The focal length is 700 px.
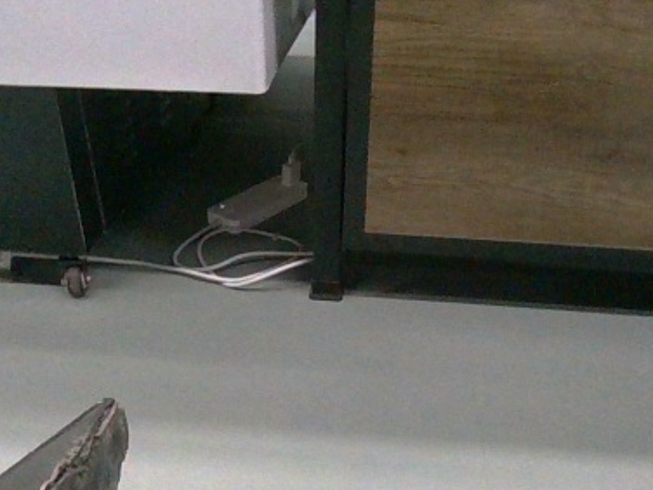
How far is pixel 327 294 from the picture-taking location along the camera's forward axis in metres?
1.024

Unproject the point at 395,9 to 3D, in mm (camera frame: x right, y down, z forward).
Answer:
(84, -287, 858)

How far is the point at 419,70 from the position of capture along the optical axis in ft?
2.908

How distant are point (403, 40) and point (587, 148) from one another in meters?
0.280

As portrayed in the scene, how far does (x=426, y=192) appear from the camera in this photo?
96.0 centimetres

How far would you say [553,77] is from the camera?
34.35 inches

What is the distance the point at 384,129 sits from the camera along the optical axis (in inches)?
36.42

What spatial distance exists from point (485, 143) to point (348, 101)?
0.622 feet

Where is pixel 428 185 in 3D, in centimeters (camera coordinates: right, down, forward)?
(14.0, -8.2, 95.5)

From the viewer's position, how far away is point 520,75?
2.877ft

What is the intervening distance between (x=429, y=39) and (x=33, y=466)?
0.852m

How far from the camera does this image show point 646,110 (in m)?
0.879

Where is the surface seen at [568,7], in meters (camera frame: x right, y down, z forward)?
(0.291, -0.283, 0.835)

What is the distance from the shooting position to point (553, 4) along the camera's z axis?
836 mm

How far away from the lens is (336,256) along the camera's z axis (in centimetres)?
101.1
